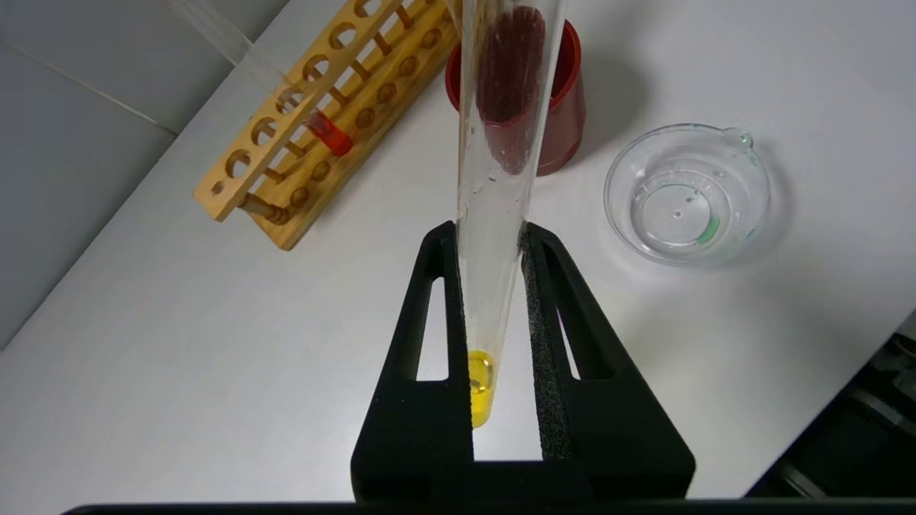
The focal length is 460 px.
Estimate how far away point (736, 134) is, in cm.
29.5
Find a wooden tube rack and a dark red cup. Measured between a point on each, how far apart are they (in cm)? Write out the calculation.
Wooden tube rack: pixel (367, 66), depth ≈ 41.1 cm
Dark red cup: pixel (567, 94), depth ≈ 26.2 cm
Gap across the image ≈ 16.1 cm
Depth gap = 41.1 - 26.2 = 14.9 cm
Total distance = √(gap across the image² + depth gap²) = √(16.1² + 14.9²) = 21.9 cm
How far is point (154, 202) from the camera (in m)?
0.491
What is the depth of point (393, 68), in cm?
39.7
